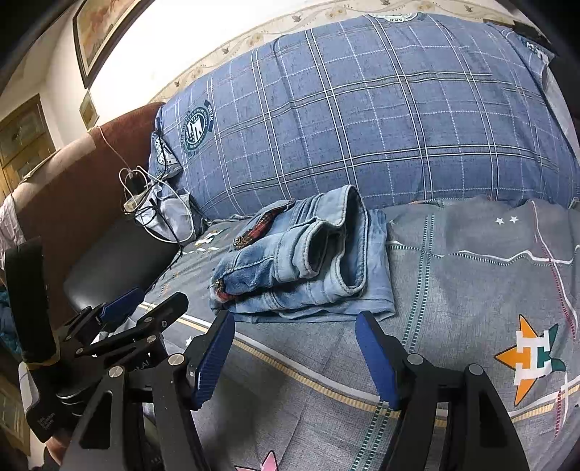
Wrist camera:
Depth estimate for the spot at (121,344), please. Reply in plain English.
The spot at (121,344) appears at a camera distance of 107 millimeters.

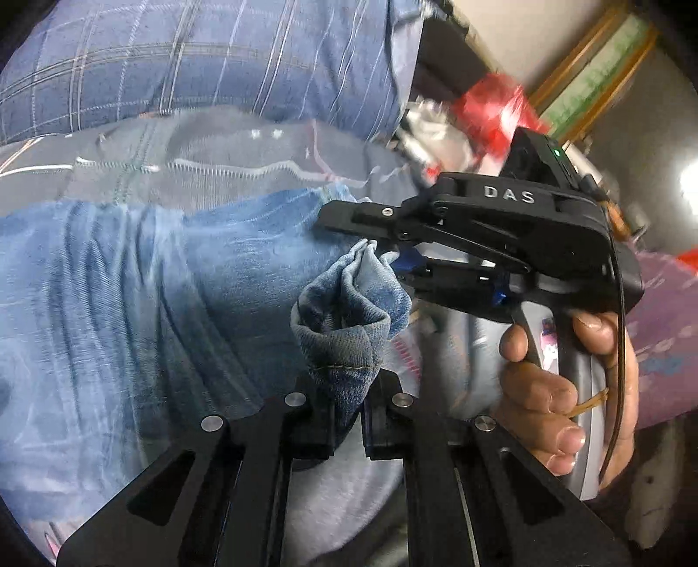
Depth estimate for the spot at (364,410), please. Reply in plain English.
The spot at (364,410) appears at a camera distance of 81 millimeters.

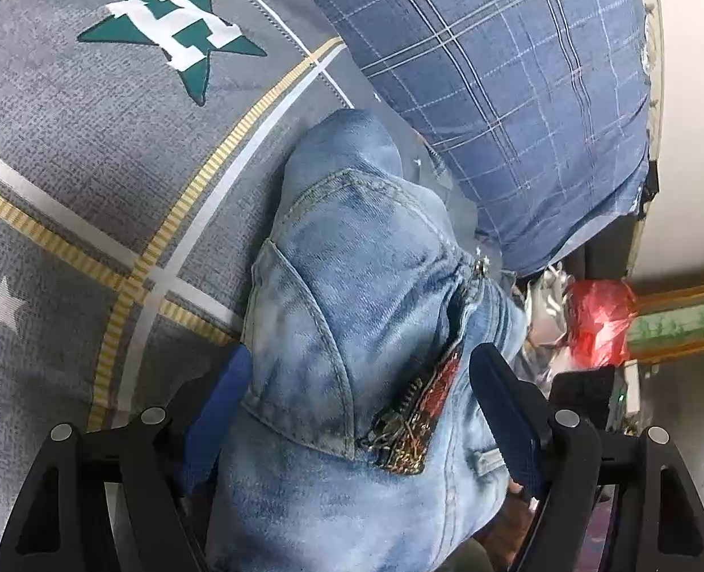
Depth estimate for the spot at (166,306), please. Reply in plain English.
The spot at (166,306) appears at a camera distance of 124 millimeters.

